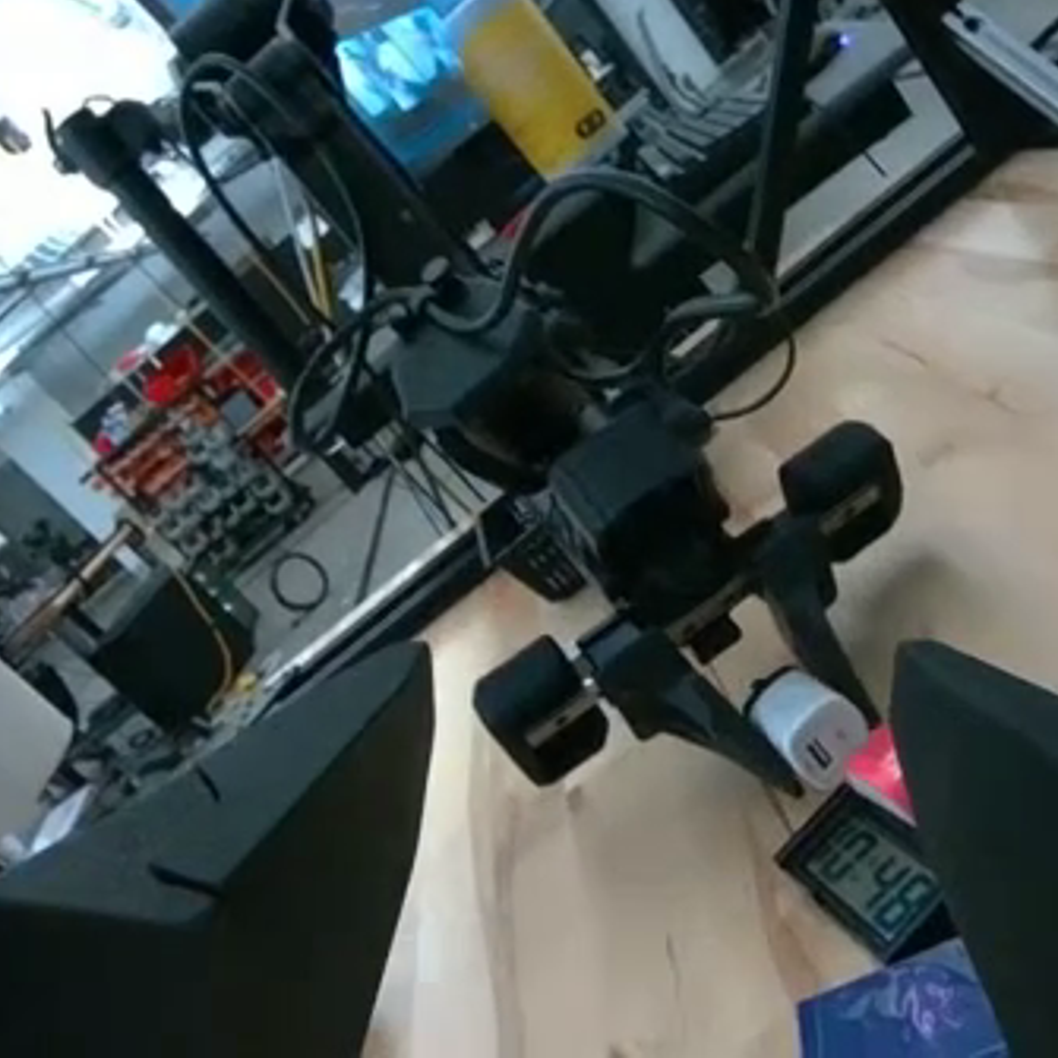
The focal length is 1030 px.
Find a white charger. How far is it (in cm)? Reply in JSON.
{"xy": [813, 727], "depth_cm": 33.6}
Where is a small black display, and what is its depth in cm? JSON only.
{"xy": [851, 854], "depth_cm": 30.4}
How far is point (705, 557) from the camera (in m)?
0.389
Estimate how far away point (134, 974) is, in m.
0.049
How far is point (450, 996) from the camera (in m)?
0.401
